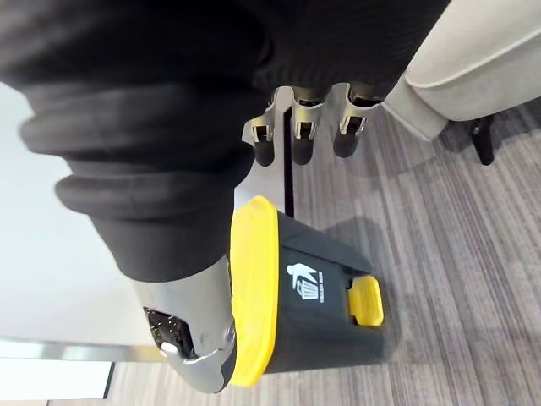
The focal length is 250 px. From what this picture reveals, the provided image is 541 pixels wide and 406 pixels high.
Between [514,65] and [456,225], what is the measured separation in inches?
13.94

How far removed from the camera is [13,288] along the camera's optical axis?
0.465 m

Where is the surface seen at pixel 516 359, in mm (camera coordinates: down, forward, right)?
(268, 447, 460)

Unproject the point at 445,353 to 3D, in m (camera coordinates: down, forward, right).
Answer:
(0.300, 0.532, 0.382)

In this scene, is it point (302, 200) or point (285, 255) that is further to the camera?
point (302, 200)

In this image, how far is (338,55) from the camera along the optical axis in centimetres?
5.6

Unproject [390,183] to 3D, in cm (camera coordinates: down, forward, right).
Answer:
(-8.4, 76.9, 38.2)

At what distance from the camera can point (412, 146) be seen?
750mm

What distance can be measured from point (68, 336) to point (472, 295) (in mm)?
817

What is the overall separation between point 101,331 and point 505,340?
2.589ft

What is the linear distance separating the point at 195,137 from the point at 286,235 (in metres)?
0.477

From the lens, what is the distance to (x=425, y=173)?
0.695 metres

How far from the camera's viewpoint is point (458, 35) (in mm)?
350

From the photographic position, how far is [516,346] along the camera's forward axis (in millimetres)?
454

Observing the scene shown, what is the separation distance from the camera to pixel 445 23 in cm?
35.8

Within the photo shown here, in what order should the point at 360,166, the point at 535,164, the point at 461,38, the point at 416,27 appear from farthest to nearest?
the point at 360,166, the point at 535,164, the point at 461,38, the point at 416,27

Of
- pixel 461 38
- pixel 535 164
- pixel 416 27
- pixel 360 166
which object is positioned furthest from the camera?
pixel 360 166

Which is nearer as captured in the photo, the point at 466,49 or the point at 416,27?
the point at 416,27

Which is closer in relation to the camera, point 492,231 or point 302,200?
point 492,231

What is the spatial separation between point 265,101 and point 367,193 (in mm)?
833

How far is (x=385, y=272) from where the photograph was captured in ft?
2.249

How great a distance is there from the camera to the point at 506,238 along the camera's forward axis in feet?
1.694

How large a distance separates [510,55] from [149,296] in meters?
0.522
